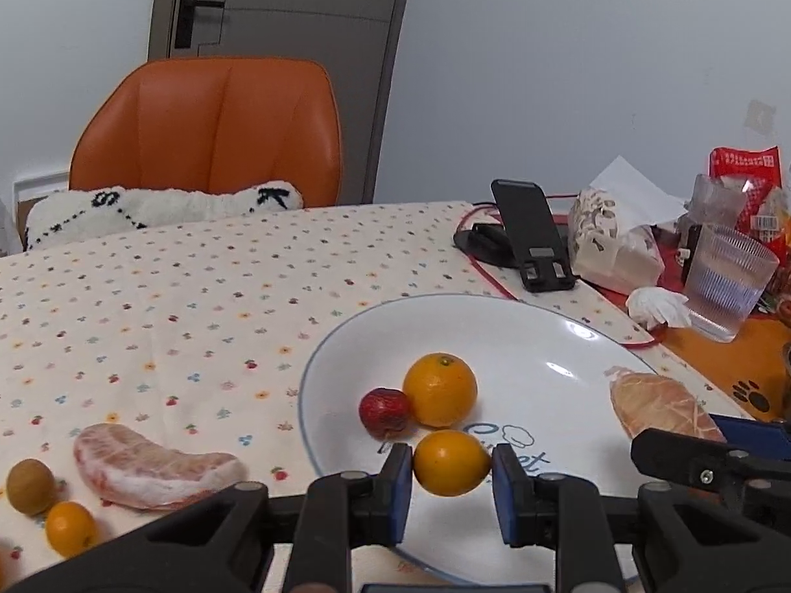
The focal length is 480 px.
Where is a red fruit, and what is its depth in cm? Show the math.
Position in the image: (384, 411)
Opposite edges: (364, 428), (406, 396)
Size in the image = √((406 − 364)² + (428 − 396)²) = 53 px
True size ≈ 2.6 cm
Depth = focal length × true size ÷ size in the image = 480 × 2.6 ÷ 53 = 23.5 cm
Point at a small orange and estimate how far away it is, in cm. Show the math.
Position in the image: (450, 463)
Opposite edges: (452, 430), (452, 496)
Size in the image = 496 − 430 = 66 px
True size ≈ 2.2 cm
Depth = focal length × true size ÷ size in the image = 480 × 2.2 ÷ 66 = 16.0 cm
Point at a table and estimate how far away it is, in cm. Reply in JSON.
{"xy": [135, 295], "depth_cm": 30.8}
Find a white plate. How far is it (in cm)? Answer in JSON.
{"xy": [524, 348], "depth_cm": 31.0}
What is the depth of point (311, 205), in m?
0.659
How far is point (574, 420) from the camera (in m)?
0.281
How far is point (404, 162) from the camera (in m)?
1.656
